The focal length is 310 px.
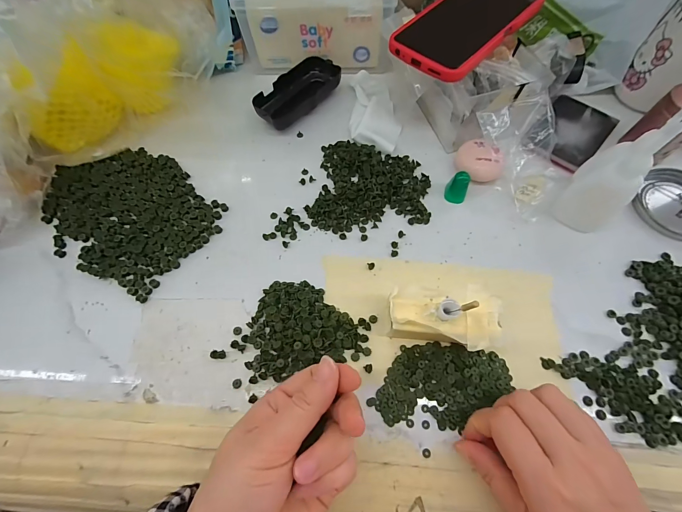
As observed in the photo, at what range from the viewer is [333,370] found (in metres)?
0.18

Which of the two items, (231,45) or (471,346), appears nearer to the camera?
(471,346)

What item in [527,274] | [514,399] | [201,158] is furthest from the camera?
[201,158]

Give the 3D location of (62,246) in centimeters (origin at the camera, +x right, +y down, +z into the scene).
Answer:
(-27.2, -0.9, 30.3)

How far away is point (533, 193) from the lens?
310 millimetres

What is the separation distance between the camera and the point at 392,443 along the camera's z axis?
0.23 meters

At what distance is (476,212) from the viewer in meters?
0.31

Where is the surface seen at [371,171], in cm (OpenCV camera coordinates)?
(3.2, -8.8, 32.1)

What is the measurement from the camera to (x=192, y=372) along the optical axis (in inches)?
9.99

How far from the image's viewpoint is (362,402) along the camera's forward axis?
241mm

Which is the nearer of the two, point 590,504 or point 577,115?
point 590,504

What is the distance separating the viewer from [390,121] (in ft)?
1.15

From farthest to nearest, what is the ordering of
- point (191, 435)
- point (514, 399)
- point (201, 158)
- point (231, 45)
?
point (231, 45), point (201, 158), point (191, 435), point (514, 399)

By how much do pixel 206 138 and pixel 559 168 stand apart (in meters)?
0.39

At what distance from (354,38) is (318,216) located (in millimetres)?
233

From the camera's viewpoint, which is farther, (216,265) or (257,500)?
(216,265)

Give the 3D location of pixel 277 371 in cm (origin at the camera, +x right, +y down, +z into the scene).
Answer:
(-5.1, 9.3, 24.8)

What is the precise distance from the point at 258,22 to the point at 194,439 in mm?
414

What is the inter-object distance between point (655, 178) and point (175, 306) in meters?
0.49

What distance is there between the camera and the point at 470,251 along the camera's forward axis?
0.29 meters

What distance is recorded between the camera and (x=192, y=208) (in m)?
0.31

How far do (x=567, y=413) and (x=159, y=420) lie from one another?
0.28m

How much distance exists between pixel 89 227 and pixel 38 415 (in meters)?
0.17
